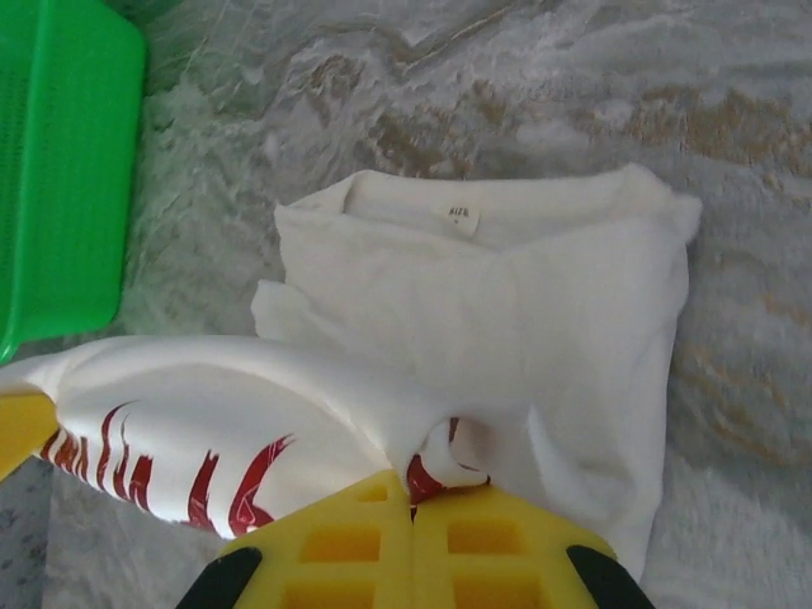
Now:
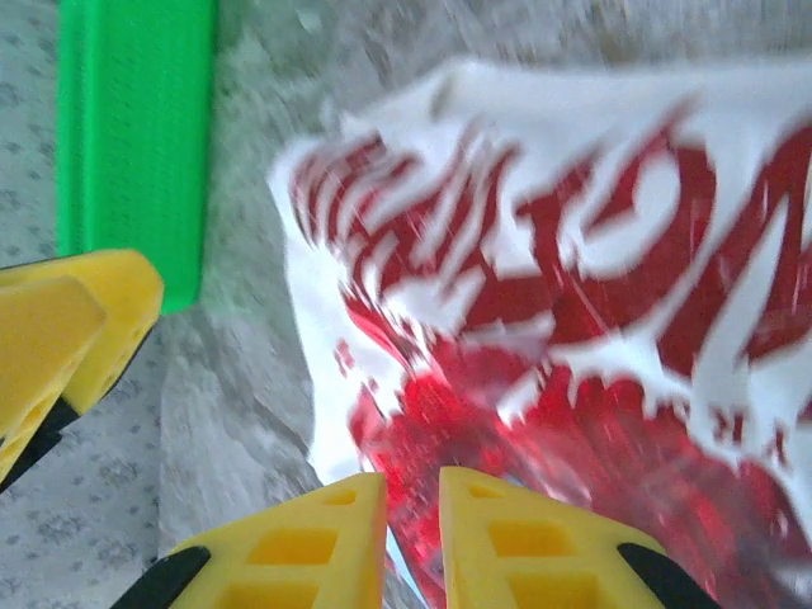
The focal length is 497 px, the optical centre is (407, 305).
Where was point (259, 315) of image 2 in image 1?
[195, 319]
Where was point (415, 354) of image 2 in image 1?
moved
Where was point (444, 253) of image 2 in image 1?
moved
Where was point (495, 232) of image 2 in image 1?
moved
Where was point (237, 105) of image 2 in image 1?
[172, 141]
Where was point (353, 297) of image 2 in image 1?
moved
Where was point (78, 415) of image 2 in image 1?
moved
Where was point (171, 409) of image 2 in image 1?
hidden
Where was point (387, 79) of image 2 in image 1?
[327, 122]
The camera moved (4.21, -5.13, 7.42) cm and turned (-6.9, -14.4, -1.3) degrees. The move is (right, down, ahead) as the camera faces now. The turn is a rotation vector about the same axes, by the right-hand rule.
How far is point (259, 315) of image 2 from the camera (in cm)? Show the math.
Match in image 1: (195, 319)
Lens distortion: small
Without the rotation = (195, 319) rotated by (6.9, 14.4, 1.3) degrees = (331, 257)
Disparity in x = 331 − 259 = 72 px
Pixels from centre = 331 − 407 = -76 px
Depth = (focal length × move right − pixels from centre × move ahead) ÷ disparity = (497 × 4.21 − (-76) × 7.42) ÷ 72 = (2092.37 − (-563.92)) ÷ 72 = 2656.29 ÷ 72 = 36.9 cm
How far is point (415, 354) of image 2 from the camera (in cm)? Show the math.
Match in image 1: it moved, so can't triangulate
Depth ≈ 15.9 cm
